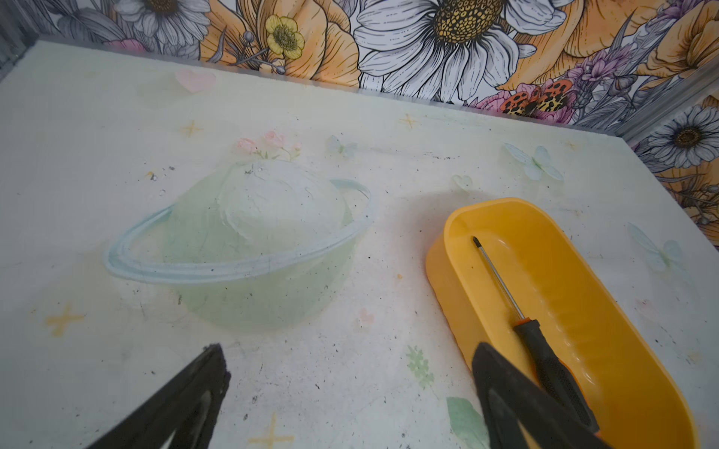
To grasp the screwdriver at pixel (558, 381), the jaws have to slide right.
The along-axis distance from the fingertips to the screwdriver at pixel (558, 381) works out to 8.9cm.
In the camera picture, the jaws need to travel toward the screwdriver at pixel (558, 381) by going down.
